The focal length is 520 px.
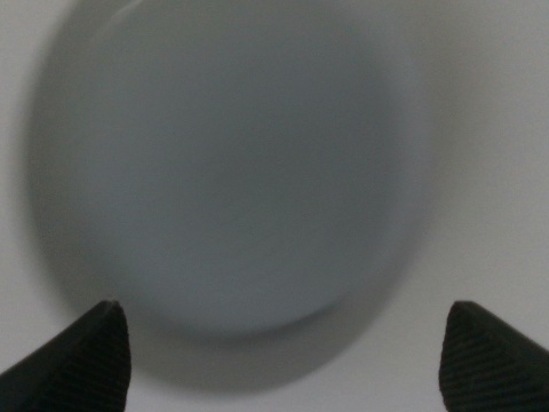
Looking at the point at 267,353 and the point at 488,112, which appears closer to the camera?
the point at 488,112

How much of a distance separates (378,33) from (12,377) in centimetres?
16.9

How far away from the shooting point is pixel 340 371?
232 mm

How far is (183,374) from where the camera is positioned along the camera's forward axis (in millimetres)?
246

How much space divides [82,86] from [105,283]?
9.4 centimetres

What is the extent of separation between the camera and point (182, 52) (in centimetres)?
22.7

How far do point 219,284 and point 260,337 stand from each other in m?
0.03

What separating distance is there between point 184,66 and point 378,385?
0.535 ft

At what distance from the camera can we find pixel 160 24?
228 millimetres

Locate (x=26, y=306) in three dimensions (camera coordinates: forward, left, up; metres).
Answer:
(0.275, 0.133, -0.054)

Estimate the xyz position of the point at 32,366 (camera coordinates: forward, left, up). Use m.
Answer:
(0.085, 0.040, -0.027)

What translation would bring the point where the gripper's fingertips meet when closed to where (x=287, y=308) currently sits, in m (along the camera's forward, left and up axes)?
(0.110, -0.003, -0.014)

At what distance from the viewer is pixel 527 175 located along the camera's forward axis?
0.20 metres

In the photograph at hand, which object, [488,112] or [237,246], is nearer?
[488,112]

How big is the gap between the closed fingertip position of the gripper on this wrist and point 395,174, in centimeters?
10.4

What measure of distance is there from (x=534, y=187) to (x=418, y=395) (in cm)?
9.9

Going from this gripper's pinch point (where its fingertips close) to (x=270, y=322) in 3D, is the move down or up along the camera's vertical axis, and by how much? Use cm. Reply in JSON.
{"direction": "down", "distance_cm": 2.1}

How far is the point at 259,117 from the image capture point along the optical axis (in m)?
0.22

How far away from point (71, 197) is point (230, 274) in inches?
3.48

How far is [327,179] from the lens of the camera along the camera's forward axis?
214 mm

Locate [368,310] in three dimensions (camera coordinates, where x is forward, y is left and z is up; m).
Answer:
(0.222, -0.040, -0.045)

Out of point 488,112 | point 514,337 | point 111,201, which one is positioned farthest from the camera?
point 111,201

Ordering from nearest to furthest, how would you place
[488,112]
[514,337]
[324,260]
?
[514,337], [488,112], [324,260]

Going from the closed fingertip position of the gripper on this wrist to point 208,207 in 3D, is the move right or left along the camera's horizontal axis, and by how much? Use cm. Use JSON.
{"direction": "left", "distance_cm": 3.2}

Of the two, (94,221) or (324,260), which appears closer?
(324,260)

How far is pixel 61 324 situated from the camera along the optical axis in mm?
269

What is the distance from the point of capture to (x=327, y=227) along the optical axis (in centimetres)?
21.6
